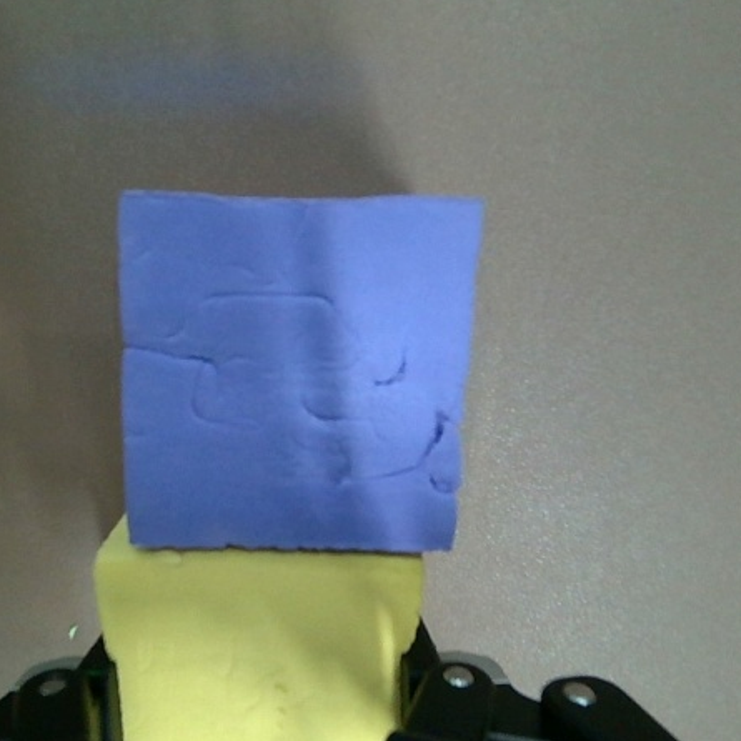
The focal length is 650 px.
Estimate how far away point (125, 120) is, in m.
0.159
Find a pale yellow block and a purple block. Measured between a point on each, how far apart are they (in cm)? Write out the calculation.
Pale yellow block: at (255, 658), depth ≈ 12.1 cm
Purple block: at (297, 327), depth ≈ 10.9 cm
Gap across the image ≈ 6.2 cm
Depth gap = 12.1 - 10.9 = 1.2 cm
Straight-line distance = sqrt(gap across the image^2 + depth gap^2) = sqrt(6.2^2 + 1.2^2) = 6.3 cm
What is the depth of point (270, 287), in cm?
10.8
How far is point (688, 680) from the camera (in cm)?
18.4
